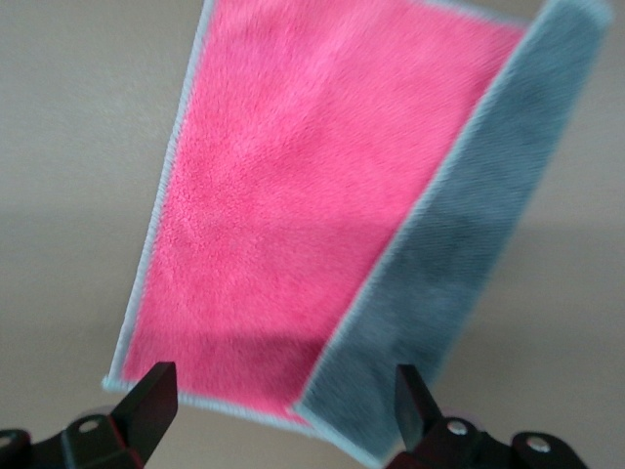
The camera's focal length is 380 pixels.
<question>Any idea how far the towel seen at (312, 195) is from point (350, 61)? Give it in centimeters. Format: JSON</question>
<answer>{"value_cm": 7.0}</answer>
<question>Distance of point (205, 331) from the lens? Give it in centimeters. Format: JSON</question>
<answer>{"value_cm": 20.9}</answer>
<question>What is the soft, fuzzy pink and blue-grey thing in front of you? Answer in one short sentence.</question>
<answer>It is a cleaning cloth or small towel, with one side folded over.</answer>
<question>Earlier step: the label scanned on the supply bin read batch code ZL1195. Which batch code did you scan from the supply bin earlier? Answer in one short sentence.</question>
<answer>The batch code scanned from the supply bin was ZL1195.</answer>
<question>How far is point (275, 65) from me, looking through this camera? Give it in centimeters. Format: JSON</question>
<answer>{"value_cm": 18.9}</answer>
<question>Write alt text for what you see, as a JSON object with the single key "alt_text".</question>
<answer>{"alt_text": "A pink and blue-grey cloth with one side folded over, lying on a plain surface beyond two black gripper fingers."}</answer>
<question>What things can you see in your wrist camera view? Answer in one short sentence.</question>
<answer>I can see a folded cloth on a plain surface and the two black fingers of my gripper.</answer>
